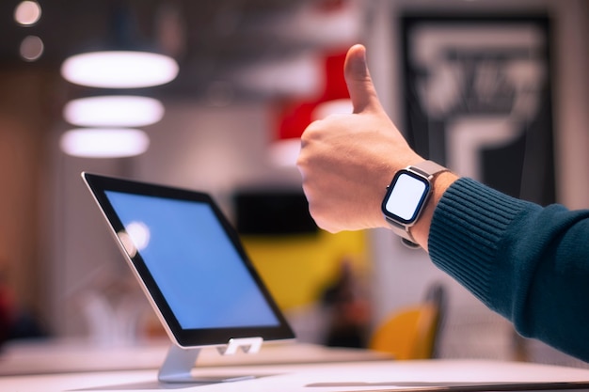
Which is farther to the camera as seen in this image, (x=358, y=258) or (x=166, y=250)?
(x=358, y=258)

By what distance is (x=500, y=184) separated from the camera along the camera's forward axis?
4.21 meters

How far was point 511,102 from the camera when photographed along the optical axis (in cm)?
431

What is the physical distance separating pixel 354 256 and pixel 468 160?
648 centimetres

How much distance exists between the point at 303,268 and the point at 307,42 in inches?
150

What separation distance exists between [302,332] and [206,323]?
5453 mm

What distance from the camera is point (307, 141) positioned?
1.15 meters

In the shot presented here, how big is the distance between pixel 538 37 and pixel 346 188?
3.64 meters

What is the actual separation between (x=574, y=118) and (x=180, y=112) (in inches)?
219

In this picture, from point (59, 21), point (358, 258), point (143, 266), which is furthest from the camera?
point (358, 258)

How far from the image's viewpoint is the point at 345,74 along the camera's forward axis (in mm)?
1179

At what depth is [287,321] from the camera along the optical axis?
1.41m

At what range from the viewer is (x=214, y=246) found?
1.40m

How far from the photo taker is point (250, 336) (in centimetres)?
130

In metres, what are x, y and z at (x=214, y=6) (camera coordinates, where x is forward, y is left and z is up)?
(6.24, 0.61, 1.44)

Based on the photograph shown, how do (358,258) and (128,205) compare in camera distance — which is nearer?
(128,205)

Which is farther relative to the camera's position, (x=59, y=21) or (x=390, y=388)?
(x=59, y=21)

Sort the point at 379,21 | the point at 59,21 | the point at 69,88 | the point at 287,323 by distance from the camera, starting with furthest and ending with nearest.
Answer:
the point at 69,88 > the point at 59,21 > the point at 379,21 > the point at 287,323

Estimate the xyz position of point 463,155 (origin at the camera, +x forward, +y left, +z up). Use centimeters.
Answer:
(426, -87, 21)

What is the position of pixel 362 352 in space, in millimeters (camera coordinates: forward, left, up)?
(2023, -167, -386)

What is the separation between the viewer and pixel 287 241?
10367mm

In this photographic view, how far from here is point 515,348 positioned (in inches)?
134

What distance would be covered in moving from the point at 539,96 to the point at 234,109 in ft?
17.9
